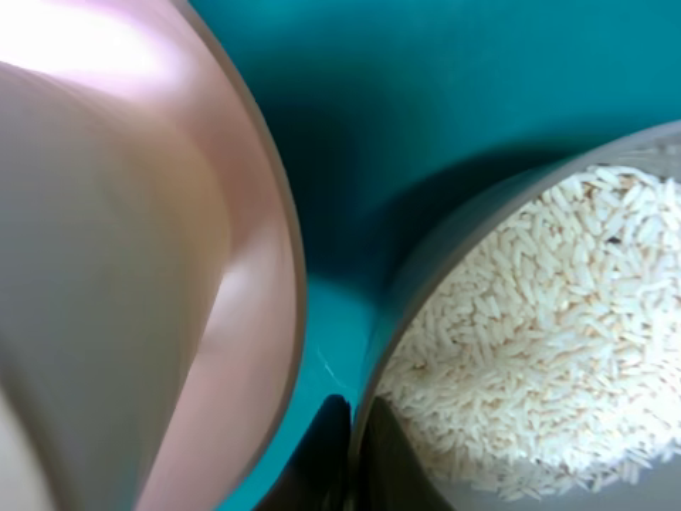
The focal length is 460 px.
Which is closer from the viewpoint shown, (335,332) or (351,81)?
(351,81)

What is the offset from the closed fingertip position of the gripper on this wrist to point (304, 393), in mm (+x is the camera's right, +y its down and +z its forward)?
(-13, 7, 44)

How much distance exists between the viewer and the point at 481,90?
109 mm

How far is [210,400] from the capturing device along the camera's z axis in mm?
136

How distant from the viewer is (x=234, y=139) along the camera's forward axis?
116mm

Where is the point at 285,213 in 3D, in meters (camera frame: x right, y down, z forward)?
(-0.014, -0.011, 0.122)

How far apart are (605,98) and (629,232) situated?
36 millimetres

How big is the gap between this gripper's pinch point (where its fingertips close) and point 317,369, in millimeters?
41

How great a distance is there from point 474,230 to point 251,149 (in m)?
0.061

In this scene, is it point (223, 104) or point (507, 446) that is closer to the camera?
point (223, 104)

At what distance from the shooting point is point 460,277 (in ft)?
0.413

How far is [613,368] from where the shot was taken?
13.2 cm

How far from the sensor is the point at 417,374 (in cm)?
13.3

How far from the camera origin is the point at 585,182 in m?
0.117

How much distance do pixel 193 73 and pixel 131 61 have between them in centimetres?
1.5

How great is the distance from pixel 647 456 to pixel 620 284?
56 millimetres

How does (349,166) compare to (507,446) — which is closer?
(349,166)

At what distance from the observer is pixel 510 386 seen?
0.444ft

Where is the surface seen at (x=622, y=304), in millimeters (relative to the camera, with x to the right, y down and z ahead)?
(79, 14, 126)

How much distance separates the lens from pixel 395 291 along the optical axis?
125mm

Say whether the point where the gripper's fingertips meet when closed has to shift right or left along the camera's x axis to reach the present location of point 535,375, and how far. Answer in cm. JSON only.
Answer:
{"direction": "right", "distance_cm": 5.5}

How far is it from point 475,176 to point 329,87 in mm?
43

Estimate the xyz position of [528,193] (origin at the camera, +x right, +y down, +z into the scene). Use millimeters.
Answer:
(48, -16, 115)

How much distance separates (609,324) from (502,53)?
0.080 metres

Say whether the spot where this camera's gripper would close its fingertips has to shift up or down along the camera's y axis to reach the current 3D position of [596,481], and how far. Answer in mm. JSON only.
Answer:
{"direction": "down", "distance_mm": 36}
